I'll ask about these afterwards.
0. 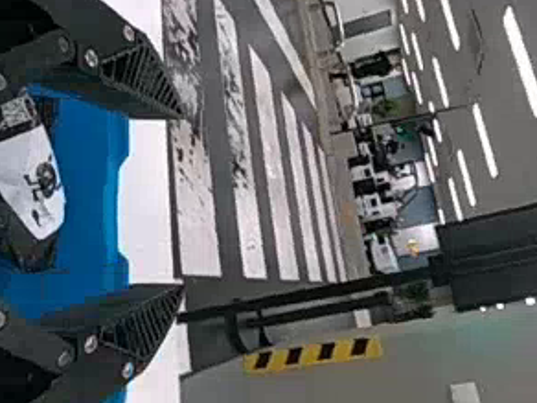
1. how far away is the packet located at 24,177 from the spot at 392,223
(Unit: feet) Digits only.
31.7
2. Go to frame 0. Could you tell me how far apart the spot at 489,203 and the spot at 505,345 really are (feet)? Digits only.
17.3
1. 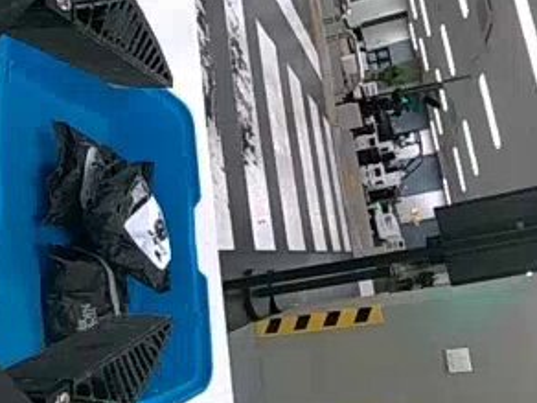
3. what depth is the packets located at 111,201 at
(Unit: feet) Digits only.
1.2
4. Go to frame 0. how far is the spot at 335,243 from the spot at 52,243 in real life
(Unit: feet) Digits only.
19.4
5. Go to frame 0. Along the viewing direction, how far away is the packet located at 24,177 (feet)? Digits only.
0.9
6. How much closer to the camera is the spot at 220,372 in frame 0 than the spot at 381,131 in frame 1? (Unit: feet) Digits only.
19.9
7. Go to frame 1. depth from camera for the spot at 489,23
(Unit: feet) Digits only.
16.8
